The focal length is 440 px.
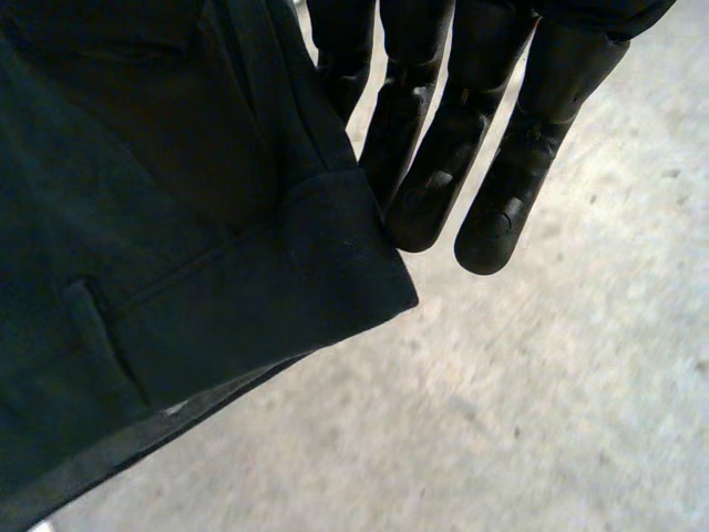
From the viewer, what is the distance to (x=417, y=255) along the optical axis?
0.72m

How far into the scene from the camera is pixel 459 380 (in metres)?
0.63

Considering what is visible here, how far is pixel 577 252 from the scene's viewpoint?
2.224ft

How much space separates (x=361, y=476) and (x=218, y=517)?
0.687 ft

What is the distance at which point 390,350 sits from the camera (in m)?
0.66

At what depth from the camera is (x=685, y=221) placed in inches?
26.41

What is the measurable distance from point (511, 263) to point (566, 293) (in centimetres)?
9.1

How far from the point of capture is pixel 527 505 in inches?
21.85

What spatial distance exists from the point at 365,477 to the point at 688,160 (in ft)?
2.35

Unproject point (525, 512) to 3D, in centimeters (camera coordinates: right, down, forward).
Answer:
(22.4, 32.0, 55.3)

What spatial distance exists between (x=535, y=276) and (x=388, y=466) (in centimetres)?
35.6

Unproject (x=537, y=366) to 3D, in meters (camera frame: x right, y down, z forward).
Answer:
(0.267, 0.148, 0.620)

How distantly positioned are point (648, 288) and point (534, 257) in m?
0.17

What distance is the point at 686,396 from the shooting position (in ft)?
1.89

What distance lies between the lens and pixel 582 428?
0.58 metres

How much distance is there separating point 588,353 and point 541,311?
3.31 inches

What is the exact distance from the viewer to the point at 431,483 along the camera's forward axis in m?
0.58

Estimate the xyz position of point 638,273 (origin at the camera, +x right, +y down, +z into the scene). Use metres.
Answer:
(0.433, 0.016, 0.650)
